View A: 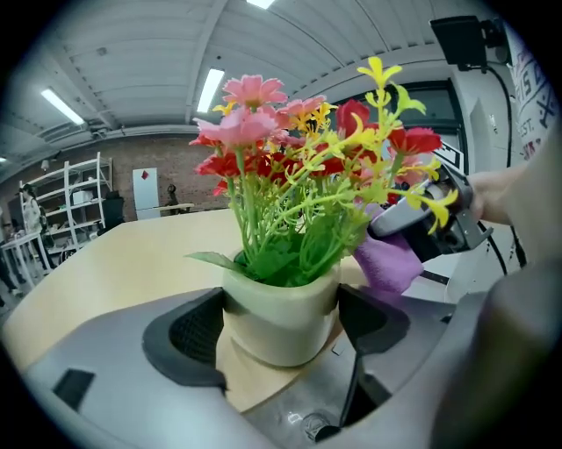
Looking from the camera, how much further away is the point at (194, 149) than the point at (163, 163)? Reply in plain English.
0.41 m.
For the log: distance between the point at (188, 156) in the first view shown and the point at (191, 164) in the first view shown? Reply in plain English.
It comes to 0.24 m.
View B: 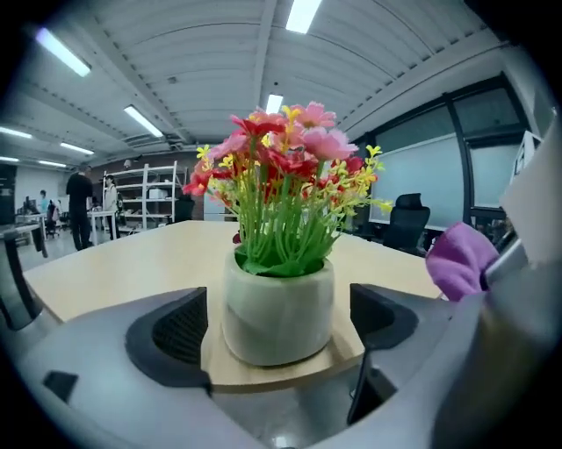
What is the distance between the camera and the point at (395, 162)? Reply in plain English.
Its depth is about 1.79 m.
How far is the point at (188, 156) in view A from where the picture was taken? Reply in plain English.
I'd say 2.95 m.
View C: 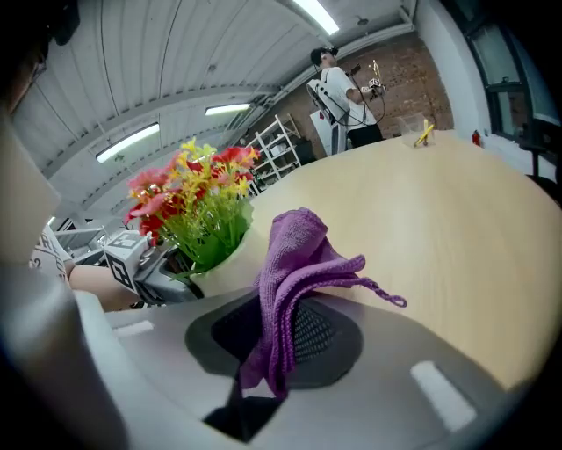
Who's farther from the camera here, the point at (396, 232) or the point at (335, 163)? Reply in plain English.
That's the point at (335, 163).
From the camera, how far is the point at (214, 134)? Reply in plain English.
3.89 m, roughly.
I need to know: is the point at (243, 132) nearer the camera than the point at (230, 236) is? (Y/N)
N.
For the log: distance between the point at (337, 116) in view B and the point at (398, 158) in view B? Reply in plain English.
Around 1.56 m, point to point.
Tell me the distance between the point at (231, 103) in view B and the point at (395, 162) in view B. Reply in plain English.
About 3.31 m apart.
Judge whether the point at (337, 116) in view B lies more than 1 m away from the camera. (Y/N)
Y.
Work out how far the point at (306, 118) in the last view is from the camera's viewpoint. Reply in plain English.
Estimated at 3.24 m.
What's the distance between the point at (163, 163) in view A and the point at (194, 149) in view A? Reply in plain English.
Looks like 0.91 m.
